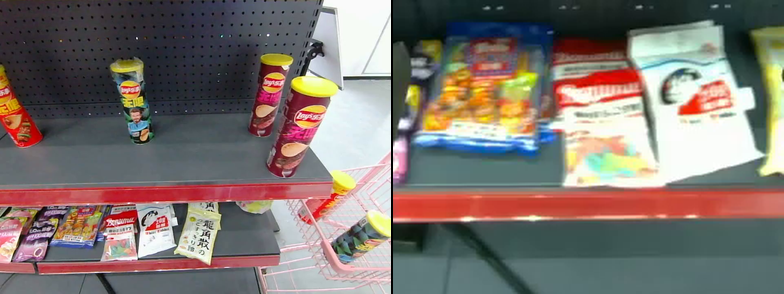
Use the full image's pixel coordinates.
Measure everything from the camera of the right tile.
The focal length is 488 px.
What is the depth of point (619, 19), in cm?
78.4
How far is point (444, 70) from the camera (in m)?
0.71
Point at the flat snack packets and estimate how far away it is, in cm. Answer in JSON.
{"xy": [479, 88], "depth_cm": 68.4}
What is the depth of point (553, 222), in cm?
99.8
